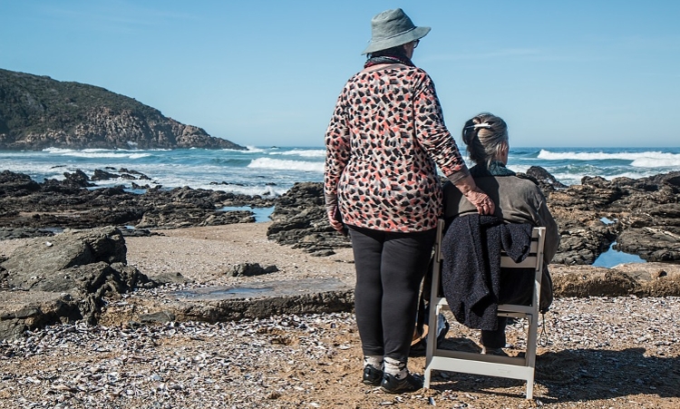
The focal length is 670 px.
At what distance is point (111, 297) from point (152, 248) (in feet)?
21.0

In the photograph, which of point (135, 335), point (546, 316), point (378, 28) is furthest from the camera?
point (546, 316)

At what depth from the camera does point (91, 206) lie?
20.3 m

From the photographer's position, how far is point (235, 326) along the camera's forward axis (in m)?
4.96

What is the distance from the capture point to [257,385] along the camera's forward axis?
12.1 ft

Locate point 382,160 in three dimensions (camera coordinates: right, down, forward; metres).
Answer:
(0.21, -0.22, 3.35)

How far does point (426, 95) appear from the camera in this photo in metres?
3.28

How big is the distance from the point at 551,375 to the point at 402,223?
4.80ft

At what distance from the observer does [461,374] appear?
3.98 meters

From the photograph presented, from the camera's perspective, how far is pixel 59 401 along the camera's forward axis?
11.3 ft

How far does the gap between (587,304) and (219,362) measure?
352 centimetres

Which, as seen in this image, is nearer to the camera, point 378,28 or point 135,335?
point 378,28

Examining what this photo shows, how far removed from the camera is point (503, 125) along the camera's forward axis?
139 inches

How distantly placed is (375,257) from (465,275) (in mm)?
485

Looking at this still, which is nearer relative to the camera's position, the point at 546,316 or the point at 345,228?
the point at 345,228

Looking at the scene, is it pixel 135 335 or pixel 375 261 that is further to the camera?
pixel 135 335

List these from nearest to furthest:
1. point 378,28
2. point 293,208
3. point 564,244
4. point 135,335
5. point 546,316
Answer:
1. point 378,28
2. point 135,335
3. point 546,316
4. point 564,244
5. point 293,208

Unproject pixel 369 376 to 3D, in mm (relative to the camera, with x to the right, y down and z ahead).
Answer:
(163, 951, 3688)

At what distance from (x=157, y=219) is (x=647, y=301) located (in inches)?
519

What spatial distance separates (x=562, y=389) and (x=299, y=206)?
13139 mm

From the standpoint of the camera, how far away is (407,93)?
3295 mm

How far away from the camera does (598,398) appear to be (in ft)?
12.0

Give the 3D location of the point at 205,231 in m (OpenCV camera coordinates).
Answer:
(-2.98, 0.60, 14.77)
